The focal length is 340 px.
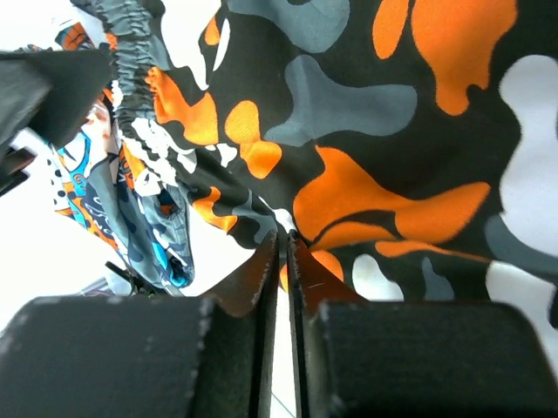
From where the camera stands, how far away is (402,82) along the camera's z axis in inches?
3.73

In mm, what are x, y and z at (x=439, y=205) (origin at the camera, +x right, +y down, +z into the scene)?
(46, 2, 97)

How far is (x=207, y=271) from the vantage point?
0.294 meters

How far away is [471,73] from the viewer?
0.083 m

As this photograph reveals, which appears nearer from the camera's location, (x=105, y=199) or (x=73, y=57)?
(x=73, y=57)

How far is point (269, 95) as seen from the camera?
0.120m

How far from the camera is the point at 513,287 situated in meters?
0.092

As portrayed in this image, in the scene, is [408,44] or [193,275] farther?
[193,275]

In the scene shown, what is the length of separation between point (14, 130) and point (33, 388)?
0.160 meters

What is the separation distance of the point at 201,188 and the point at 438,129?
0.124 m

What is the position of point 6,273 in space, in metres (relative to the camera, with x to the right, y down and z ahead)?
(-0.520, 0.147, 0.631)

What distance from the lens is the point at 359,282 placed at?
13.2cm

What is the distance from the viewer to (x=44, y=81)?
5.79 inches

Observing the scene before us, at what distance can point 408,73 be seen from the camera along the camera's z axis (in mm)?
93

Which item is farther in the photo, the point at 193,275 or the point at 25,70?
the point at 193,275

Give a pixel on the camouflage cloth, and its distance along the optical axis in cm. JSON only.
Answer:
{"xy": [392, 131], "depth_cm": 10.1}

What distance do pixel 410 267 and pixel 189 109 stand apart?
11.1 cm

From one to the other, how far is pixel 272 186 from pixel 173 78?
2.61 inches
